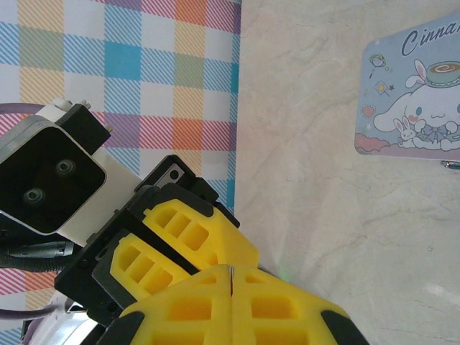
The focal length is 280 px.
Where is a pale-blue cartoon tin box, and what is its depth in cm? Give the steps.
Location: (410, 97)
Opposite edges: (407, 30), (407, 156)
Size in the image = 156 - 30 = 126 px
Real size ≈ 12.6 cm
Depth = focal length · real size / size in the image = 280 · 12.6 / 126 = 28.0 cm
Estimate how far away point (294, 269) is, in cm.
56.1
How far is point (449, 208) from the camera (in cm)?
31.5
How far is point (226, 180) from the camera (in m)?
0.865
